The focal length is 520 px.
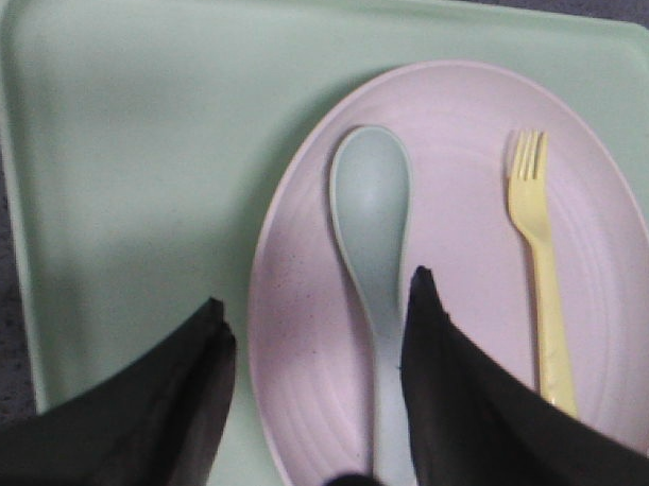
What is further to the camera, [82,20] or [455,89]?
[455,89]

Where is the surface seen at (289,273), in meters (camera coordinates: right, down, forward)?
(-0.014, 0.012, 0.202)

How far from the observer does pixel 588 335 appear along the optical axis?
11.21 inches

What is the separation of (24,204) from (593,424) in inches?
10.87

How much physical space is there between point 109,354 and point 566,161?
0.764ft

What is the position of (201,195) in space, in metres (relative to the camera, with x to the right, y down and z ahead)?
(-0.047, -0.018, 0.200)

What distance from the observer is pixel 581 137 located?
0.859 ft

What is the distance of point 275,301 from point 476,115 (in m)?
0.143

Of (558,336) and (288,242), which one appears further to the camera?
(558,336)

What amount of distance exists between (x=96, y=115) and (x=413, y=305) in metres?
0.135

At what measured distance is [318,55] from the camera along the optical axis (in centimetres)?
22.9

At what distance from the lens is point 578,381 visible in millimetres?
280

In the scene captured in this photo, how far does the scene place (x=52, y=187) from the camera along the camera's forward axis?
17.5 centimetres

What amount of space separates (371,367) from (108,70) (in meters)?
0.154

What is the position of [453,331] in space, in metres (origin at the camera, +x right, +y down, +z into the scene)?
(0.025, 0.017, 0.102)

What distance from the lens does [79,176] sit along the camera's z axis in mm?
182

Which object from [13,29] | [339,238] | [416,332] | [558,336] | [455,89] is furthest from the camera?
[558,336]

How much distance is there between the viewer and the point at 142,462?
0.073 metres

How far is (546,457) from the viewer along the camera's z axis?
2.59 inches

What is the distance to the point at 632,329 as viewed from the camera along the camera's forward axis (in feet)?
0.920

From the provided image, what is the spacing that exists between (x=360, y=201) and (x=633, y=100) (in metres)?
0.232

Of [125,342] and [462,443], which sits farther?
[125,342]

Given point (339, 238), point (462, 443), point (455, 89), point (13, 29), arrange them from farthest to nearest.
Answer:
point (455, 89) → point (339, 238) → point (13, 29) → point (462, 443)
